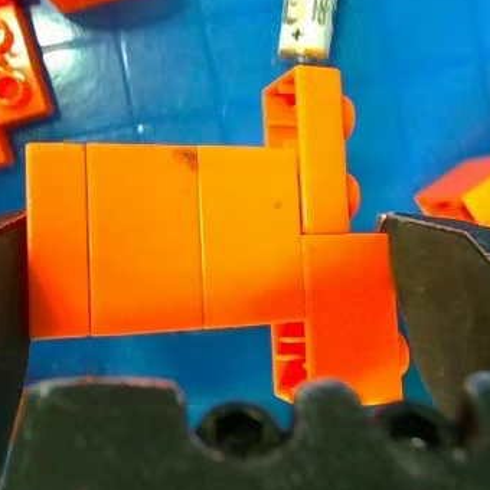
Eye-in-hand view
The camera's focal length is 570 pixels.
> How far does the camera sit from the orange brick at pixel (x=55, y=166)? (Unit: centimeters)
9.0 centimeters
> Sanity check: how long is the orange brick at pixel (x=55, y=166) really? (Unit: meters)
0.031 meters
